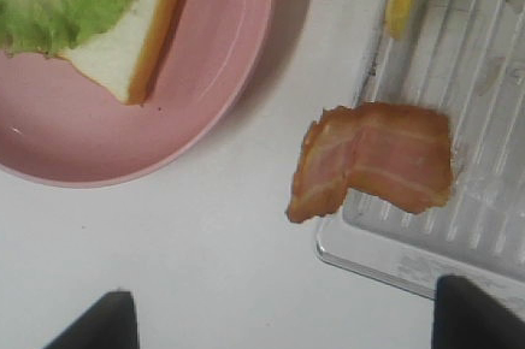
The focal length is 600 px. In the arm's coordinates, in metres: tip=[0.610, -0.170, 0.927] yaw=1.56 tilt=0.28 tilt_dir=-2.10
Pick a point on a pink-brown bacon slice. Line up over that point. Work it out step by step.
Pink-brown bacon slice: pixel (388, 151)
Spot straight below the gripper: (343, 181)
Error right in the picture ≈ 0.015 m
Error up in the picture ≈ 0.003 m
Picture right, in the arm's axes = (cos(yaw), sin(yaw)) = (cos(1.56), sin(1.56)) = (0.011, 1.000)
Picture up, in the arm's axes = (-sin(yaw), cos(yaw)) = (-1.000, 0.011)
Move = error right × picture right + error up × picture up = 0.015 × (0.011, 1.000) + 0.003 × (-1.000, 0.011) = (-0.003, 0.015) m
New position = tip + move = (0.610, -0.170) + (-0.003, 0.015) = (0.607, -0.155) m
Length of the move = √((-0.003)² + 0.015²) = 0.015 m
Lined up before moving (within 0.02 m)? 0.015 < 0.02, so yes
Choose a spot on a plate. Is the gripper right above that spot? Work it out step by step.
Plate: pixel (24, 111)
Spot straight below the gripper: (343, 181)
Error right in the picture ≈ -0.178 m
Error up in the picture ≈ 0.013 m
Picture right, in the arm's axes = (cos(yaw), sin(yaw)) = (cos(1.56), sin(1.56)) = (0.011, 1.000)
Picture up, in the arm's axes = (-sin(yaw), cos(yaw)) = (-1.000, 0.011)
Move = error right × picture right + error up × picture up = -0.178 × (0.011, 1.000) + 0.013 × (-1.000, 0.011) = (-0.015, -0.178) m
New position = tip + move = (0.610, -0.170) + (-0.015, -0.178) = (0.595, -0.348) m
Length of the move = √((-0.015)² + (-0.178)²) = 0.179 m
Lined up (within 0.02 m)? 0.179 ≥ 0.02, so no
